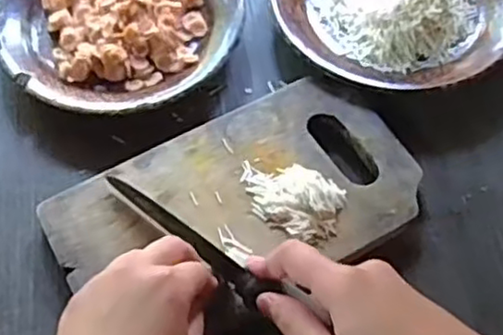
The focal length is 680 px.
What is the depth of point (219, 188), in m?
0.437
